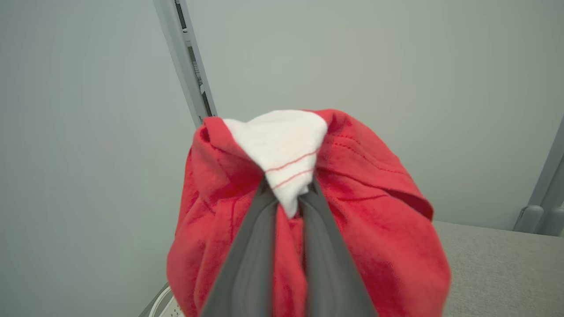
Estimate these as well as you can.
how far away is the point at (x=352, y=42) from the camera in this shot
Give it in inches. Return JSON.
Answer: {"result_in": 16.9}
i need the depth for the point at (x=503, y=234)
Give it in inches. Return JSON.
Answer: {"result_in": 13.7}
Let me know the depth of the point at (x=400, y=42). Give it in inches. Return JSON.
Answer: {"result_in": 15.8}
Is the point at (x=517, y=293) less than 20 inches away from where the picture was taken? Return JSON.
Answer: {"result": true}
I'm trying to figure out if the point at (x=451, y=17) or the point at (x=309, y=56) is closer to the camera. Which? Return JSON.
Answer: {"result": "point at (x=451, y=17)"}
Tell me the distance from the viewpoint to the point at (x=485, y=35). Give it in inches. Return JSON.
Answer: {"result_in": 13.8}
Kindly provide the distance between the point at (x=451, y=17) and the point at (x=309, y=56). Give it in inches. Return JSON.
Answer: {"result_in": 10.3}
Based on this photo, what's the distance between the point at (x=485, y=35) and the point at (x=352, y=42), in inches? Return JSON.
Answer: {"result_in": 8.8}
